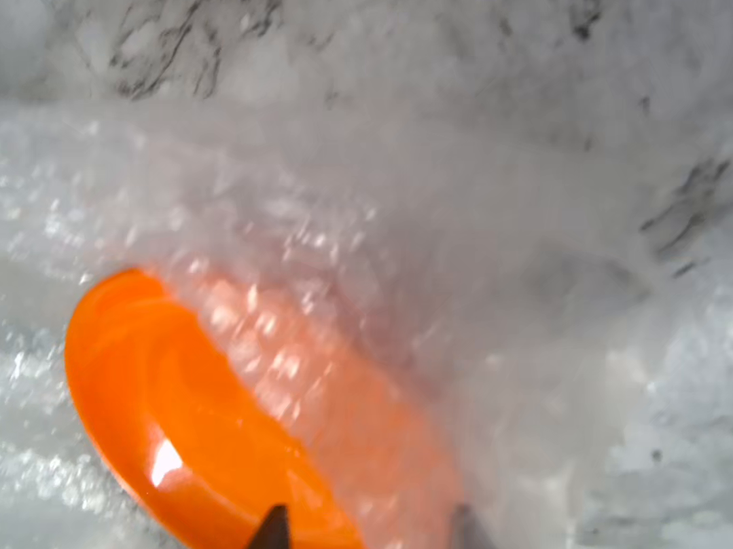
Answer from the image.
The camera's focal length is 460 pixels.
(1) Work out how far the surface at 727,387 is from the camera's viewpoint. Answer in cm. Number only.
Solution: 11.3
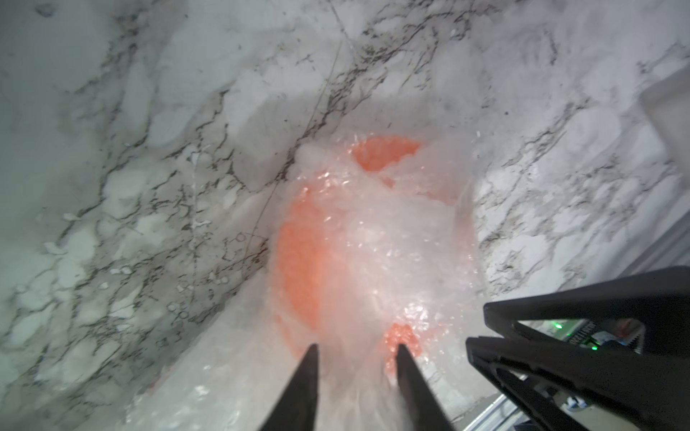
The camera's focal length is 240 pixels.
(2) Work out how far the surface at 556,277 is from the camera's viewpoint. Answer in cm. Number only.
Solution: 24.8
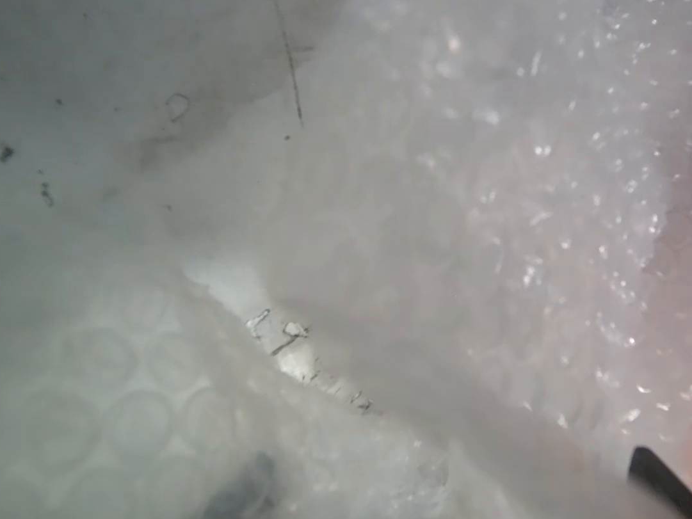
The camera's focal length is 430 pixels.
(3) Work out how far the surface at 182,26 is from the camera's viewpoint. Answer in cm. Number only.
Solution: 10.7
